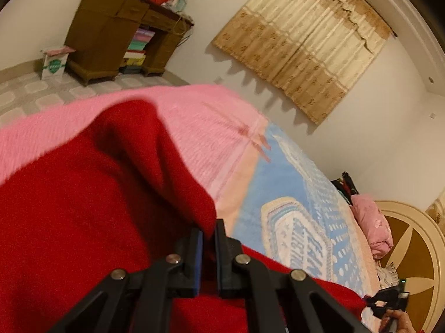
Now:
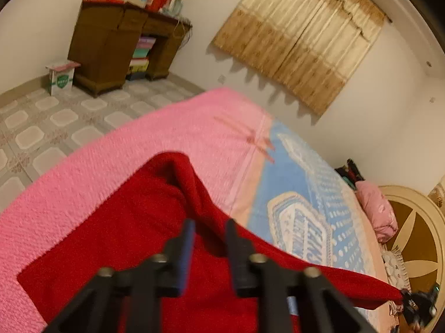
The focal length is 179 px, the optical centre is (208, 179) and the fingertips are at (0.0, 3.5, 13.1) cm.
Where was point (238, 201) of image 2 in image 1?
[222, 199]
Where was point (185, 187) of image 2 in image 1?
[138, 157]
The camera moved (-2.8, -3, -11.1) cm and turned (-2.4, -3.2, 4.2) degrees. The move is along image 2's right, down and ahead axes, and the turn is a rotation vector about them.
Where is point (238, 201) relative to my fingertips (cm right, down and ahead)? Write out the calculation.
Match in image 1: (222, 199)
Lens distortion: small
Corrected for the turn = (222, 199) rotated by (2.4, 3.2, -4.2) degrees = (233, 190)
Disparity in y = 190 - 201 = -11 px
Pixels from centre = 190 - 179 = 11 px
Depth = (focal length * move down - pixels from centre * move ahead) / disparity = (179 * (-3) - 11 * (-11.1)) / (-11) = (-537 - (-122.1)) / (-11) = -414.9 / (-11) = 37.7 cm
Right of the camera ≈ 6.5 cm
Down from the camera ≈ 4.7 cm
Offset = (right, down, depth) - fingertips = (6.5, 4.7, 37.7) - (0.0, 3.5, 13.1) = (6.5, 1.2, 24.6) cm
Would the fingertips close on that exact spot? no
